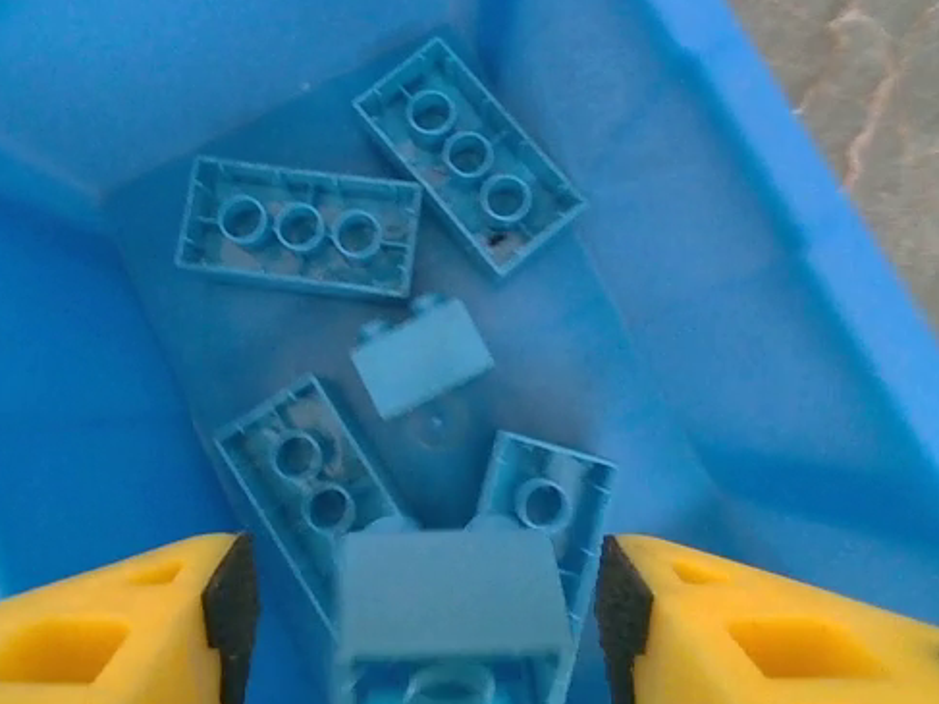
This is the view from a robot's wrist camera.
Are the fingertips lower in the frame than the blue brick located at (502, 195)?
Yes.
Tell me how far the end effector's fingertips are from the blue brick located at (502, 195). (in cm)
My estimate: 13.9 centimeters.
